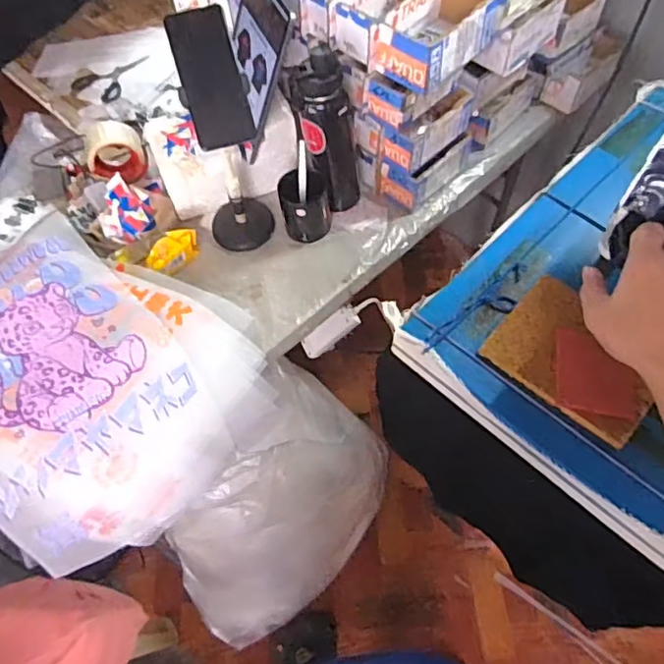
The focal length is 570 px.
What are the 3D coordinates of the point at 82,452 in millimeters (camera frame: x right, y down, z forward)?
(-323, 155, 732)

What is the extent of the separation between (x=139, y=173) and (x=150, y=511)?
623 millimetres

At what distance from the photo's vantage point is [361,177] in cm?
104.1

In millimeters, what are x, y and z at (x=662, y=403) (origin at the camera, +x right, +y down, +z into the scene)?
(243, 52, 417)

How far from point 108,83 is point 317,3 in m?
0.653

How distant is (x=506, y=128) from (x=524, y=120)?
2.02 inches

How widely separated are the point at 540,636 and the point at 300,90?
130.7cm

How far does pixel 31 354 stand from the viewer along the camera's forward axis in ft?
2.568

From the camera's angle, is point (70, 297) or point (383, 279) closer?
point (70, 297)

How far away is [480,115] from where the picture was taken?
40.70 inches

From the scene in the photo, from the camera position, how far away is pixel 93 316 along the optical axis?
2.688 feet

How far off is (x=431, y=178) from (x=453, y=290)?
0.371 metres

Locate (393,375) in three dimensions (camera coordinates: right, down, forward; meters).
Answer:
(0.093, 0.066, 0.860)

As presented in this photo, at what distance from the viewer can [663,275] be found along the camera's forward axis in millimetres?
425

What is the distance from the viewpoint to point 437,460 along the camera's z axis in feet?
2.919

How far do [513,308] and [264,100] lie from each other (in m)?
0.525

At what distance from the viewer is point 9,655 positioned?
3.229 feet

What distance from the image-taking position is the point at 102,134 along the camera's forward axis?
104.0 centimetres

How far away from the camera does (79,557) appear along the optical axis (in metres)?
0.793

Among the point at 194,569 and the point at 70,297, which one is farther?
the point at 194,569

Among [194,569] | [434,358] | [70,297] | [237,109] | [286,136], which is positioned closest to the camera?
[434,358]

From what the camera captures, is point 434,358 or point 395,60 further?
point 395,60

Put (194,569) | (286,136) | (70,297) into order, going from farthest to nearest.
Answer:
(194,569)
(286,136)
(70,297)
